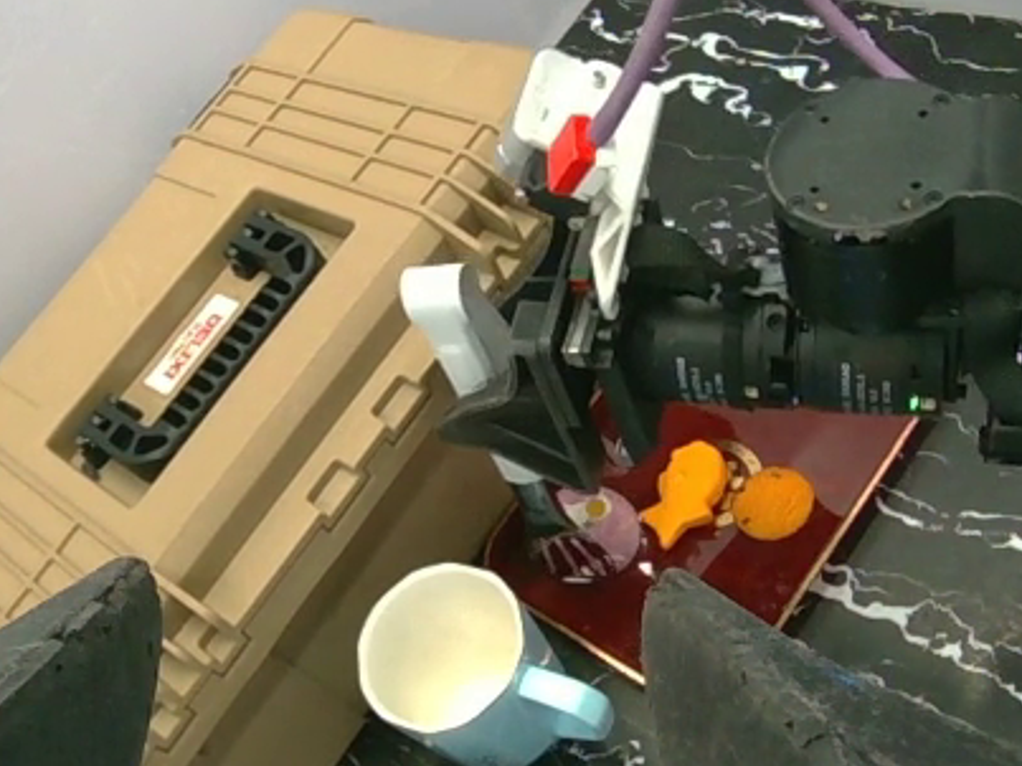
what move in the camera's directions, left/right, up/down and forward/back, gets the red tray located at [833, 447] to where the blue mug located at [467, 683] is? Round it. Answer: left 20 centimeters, down 11 centimeters, back 10 centimeters
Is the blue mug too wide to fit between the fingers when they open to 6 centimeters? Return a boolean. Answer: true
